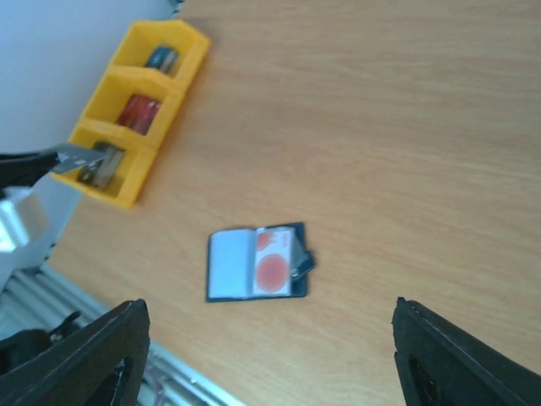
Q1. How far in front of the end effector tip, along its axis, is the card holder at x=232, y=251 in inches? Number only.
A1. 13.2

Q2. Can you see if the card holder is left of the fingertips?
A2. yes

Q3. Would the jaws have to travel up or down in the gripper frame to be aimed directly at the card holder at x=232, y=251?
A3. down

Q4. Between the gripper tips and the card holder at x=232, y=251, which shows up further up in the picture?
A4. the card holder at x=232, y=251

